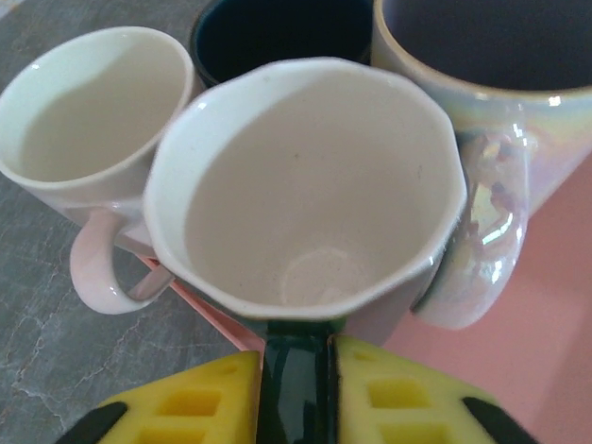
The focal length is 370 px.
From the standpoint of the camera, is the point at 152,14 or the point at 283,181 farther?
the point at 152,14

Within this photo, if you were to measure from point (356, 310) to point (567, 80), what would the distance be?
0.424 feet

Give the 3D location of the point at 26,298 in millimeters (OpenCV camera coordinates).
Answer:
(-164, 47, 221)

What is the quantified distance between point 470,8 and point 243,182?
11.1 cm

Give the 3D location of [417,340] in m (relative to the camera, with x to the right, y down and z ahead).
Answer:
(0.058, 0.057, 0.178)

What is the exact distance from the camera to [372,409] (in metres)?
0.060

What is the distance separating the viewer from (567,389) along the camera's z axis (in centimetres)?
16.2

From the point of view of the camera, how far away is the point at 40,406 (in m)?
0.191

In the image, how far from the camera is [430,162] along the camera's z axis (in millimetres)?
99

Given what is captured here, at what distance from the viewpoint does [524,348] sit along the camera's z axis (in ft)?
0.561

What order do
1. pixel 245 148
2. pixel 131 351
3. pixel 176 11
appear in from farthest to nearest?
pixel 176 11 → pixel 131 351 → pixel 245 148

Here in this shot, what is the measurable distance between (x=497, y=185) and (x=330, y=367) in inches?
2.60

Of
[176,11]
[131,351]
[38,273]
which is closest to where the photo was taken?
[131,351]

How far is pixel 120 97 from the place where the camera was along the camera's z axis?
16.6cm

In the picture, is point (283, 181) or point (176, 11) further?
point (176, 11)

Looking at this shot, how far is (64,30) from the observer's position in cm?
35.3

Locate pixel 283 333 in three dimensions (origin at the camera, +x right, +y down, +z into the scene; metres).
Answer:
(-0.003, 0.024, 0.081)

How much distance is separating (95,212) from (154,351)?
3.95 inches

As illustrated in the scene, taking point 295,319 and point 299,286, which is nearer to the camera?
point 295,319

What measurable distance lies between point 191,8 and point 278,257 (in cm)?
30.0

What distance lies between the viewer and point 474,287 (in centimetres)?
10.5

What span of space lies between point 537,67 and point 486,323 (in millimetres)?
114

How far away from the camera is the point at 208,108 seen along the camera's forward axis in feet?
0.366
